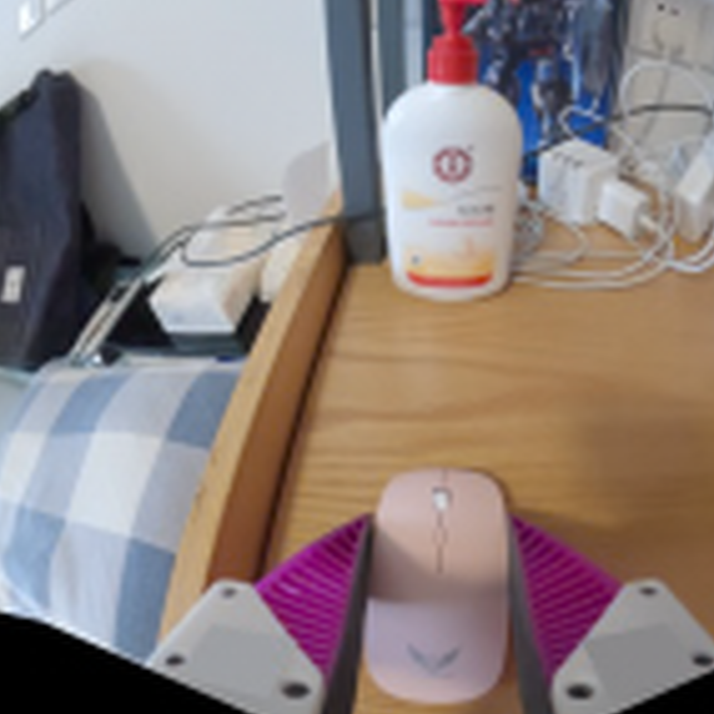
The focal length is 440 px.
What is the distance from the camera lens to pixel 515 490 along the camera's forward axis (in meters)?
0.255

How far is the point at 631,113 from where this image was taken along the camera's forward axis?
462 mm

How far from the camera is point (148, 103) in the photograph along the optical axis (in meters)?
0.616

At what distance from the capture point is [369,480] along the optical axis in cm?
27.8

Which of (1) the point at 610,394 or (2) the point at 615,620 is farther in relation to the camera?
(1) the point at 610,394

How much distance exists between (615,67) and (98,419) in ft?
2.286

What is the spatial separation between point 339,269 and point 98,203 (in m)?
0.717

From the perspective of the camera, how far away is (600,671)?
6.0cm

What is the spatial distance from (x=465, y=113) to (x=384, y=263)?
0.627 feet

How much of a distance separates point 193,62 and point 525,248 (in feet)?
1.970

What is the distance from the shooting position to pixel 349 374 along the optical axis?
341 mm

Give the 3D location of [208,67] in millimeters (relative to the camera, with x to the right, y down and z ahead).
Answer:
(-263, -456, 564)

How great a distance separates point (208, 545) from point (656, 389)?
327mm

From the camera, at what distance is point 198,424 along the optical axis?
1.250ft

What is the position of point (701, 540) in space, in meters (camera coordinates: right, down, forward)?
(0.214, 0.122, 0.198)

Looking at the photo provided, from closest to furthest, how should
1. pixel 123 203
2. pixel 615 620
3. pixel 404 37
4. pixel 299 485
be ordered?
pixel 615 620 → pixel 299 485 → pixel 404 37 → pixel 123 203

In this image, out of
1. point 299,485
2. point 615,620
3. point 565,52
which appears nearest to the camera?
point 615,620

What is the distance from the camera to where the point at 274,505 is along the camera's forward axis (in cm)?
27.4

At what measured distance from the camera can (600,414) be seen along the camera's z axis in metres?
0.279

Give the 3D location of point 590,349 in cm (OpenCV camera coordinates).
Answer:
(18.7, -0.6, 32.0)

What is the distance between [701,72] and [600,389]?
52.3cm

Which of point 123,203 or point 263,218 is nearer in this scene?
point 263,218

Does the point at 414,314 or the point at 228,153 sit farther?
the point at 228,153
